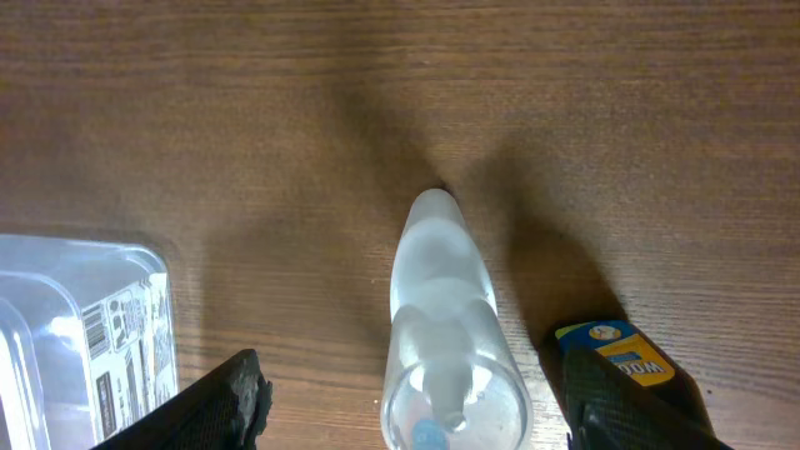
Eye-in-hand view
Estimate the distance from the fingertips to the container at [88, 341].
~14.4 cm

